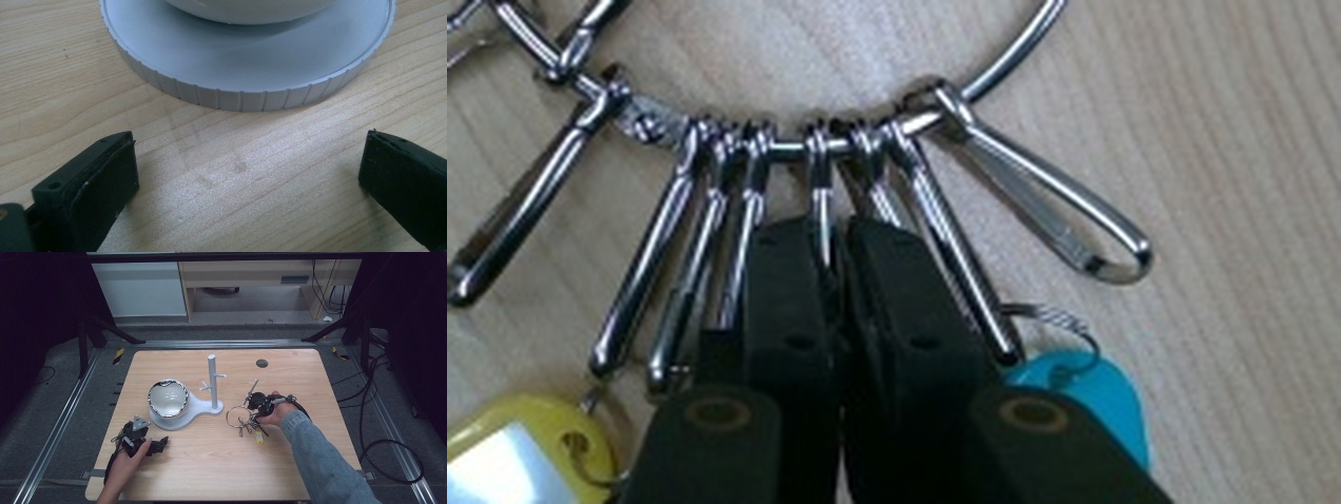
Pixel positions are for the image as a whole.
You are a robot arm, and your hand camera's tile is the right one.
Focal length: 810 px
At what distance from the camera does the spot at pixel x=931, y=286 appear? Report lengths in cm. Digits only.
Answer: 8.5
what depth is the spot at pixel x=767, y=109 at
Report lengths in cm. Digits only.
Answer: 10.8
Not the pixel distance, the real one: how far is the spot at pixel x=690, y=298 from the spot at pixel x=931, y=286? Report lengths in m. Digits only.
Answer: 0.036
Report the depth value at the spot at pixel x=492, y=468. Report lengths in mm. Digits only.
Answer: 102
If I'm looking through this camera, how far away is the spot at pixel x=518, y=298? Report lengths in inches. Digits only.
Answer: 4.1
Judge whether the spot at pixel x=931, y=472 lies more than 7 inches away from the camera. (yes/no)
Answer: No.
